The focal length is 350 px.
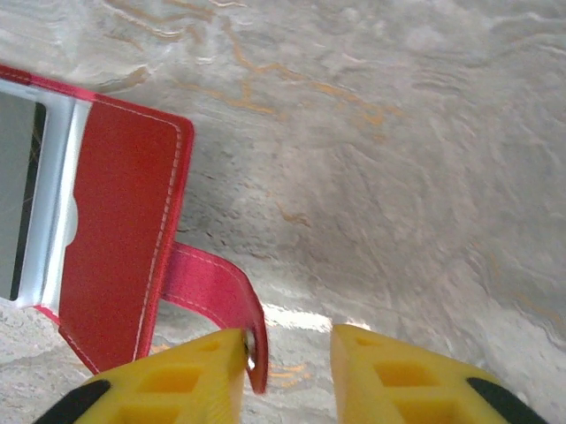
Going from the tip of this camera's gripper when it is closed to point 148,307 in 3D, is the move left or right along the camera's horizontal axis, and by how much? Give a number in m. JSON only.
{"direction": "left", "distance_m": 0.045}

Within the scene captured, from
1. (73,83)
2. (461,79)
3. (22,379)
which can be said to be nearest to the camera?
(461,79)

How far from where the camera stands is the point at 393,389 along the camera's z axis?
60 mm

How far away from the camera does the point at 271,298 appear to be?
0.475 feet

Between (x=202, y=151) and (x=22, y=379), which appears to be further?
(x=22, y=379)

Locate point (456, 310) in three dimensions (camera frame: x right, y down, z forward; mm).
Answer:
(67, 38, 134)

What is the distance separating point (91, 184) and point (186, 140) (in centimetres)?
5.1

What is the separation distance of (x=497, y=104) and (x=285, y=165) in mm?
80

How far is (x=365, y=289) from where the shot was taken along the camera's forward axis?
5.45 inches

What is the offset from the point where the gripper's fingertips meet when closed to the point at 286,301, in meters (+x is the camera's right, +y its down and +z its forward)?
(0.000, 0.002, 0.051)

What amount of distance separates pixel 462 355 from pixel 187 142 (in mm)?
130

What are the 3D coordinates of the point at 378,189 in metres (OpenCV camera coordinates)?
(0.036, -0.009, 0.133)

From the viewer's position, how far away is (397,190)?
0.432ft

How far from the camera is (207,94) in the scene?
0.138m

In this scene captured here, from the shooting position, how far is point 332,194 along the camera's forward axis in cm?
13.6

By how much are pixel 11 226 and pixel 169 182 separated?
9.0cm

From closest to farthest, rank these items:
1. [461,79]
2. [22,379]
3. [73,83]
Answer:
1. [461,79]
2. [73,83]
3. [22,379]

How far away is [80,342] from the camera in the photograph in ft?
0.429

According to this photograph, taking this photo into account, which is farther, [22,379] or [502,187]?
[22,379]

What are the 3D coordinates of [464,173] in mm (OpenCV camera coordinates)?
(67, -14, 127)

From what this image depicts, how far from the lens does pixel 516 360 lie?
13.3 cm

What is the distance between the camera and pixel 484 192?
12.7 cm

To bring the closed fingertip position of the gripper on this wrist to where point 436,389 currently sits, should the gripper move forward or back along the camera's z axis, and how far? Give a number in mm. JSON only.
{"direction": "back", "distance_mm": 33}

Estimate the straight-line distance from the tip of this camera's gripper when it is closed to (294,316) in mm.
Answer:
52

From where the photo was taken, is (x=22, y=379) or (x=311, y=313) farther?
(x=22, y=379)

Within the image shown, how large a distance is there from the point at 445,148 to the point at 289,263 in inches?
2.92

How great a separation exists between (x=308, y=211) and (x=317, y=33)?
6.8cm
